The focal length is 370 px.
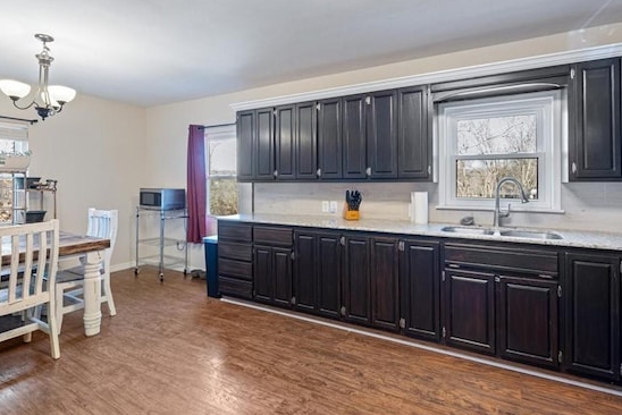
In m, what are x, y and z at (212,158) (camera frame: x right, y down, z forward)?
(-1.42, -0.71, 5.19)

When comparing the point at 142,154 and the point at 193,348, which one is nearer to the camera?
the point at 193,348

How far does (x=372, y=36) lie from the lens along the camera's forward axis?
305cm

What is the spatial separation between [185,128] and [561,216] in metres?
4.72

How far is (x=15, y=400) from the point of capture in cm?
219

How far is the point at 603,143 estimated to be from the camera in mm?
2600

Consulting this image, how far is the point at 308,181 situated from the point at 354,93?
1015 mm

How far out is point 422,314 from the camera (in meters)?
2.97

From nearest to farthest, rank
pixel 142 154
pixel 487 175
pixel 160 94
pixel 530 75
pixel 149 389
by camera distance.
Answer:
pixel 149 389 → pixel 530 75 → pixel 487 175 → pixel 160 94 → pixel 142 154

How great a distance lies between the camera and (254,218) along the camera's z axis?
4035 mm

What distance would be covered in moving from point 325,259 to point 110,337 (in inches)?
78.1

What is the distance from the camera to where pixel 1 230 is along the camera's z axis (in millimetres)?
2306

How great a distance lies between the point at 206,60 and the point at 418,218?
101 inches

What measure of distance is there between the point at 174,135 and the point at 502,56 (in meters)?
4.42

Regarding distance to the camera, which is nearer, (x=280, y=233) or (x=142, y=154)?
(x=280, y=233)

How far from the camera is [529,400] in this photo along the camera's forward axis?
2.28 metres

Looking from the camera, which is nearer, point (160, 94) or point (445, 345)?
point (445, 345)

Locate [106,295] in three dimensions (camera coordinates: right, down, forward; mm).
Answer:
(-2050, 877, 3618)

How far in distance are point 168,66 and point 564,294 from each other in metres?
3.95

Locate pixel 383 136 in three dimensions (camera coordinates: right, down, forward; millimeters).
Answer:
(670, -665, 3416)

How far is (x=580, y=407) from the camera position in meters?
2.21

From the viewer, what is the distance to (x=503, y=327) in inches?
105

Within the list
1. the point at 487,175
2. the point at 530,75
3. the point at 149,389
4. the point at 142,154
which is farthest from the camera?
the point at 142,154
